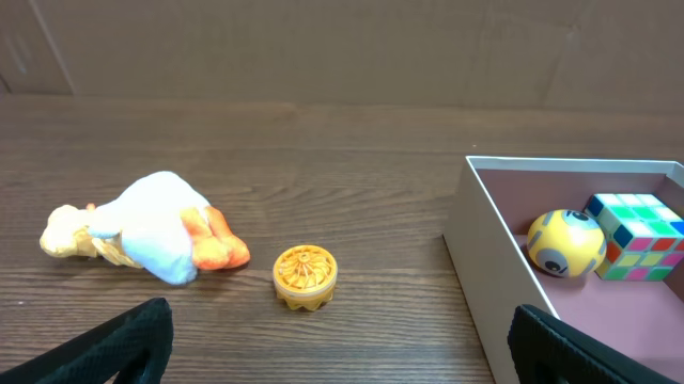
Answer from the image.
jaw tips to the yellow ball at (x=566, y=239) forward along the tool axis: 16.2 cm
gripper tip distance to the multicoloured cube: 31.1 cm
fingertip-to-orange toy at (x=305, y=267) distance: 18.7 cm
lateral correction for the yellow ball at (x=566, y=239): right
